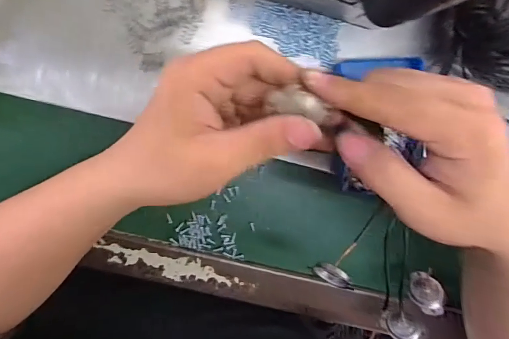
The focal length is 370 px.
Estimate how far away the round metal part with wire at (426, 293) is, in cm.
32.1
